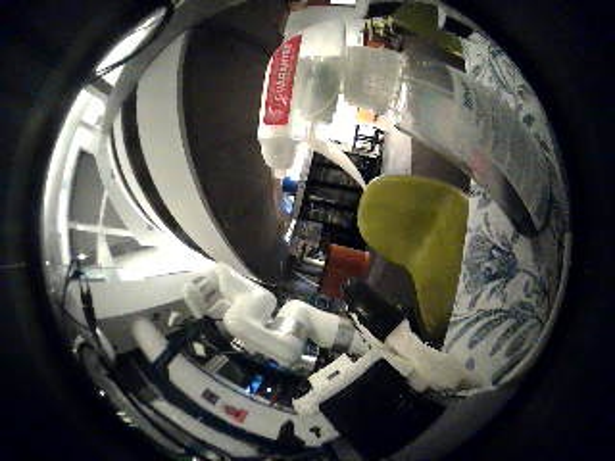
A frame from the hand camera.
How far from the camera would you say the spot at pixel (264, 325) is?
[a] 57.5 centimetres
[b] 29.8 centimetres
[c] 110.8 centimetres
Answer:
b
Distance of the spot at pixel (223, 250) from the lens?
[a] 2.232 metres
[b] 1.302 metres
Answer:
a
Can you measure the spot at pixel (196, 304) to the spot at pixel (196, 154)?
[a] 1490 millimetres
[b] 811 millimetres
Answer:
a
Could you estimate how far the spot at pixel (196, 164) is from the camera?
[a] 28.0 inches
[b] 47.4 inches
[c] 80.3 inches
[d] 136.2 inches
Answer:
b
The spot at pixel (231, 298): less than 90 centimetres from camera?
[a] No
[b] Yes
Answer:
b
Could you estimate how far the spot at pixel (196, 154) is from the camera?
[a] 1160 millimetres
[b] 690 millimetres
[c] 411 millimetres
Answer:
a
